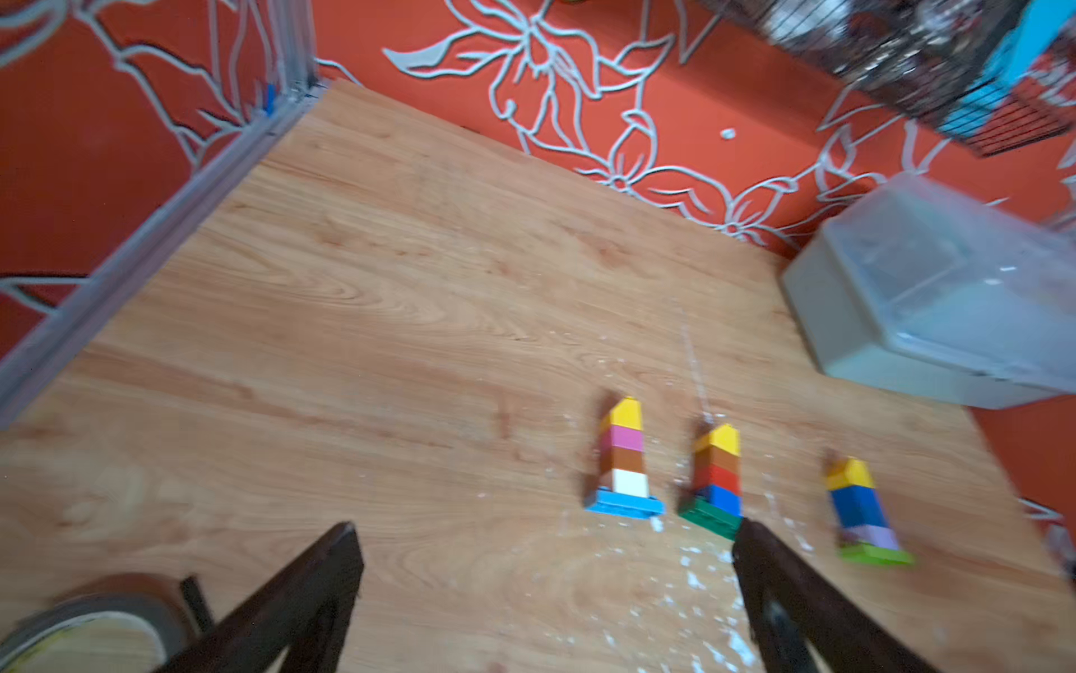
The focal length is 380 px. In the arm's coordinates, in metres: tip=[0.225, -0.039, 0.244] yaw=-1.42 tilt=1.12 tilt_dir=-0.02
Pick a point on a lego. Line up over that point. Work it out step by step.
Lego: pixel (715, 472)
Where the gripper would land: (436, 588)
Gap right in the picture ≈ 0.245 m
Gap up in the picture ≈ 0.089 m
Picture right, in the arm's axes = (cos(yaw), sin(yaw)) = (cos(-1.42), sin(-1.42)) = (0.150, -0.989)
Picture up, in the arm's axes = (-sin(yaw), cos(yaw)) = (0.989, 0.150)
Move = gap right × picture right + gap up × picture up = 0.245 × (0.150, -0.989) + 0.089 × (0.989, 0.150) = (0.125, -0.229) m
Target = tip + move = (0.225, -0.039) + (0.125, -0.229) = (0.350, -0.268) m
Length of the move = √(0.125² + (-0.229)²) = 0.261 m
Lined up already (within 0.02 m)? 0.261 ≥ 0.02, so no
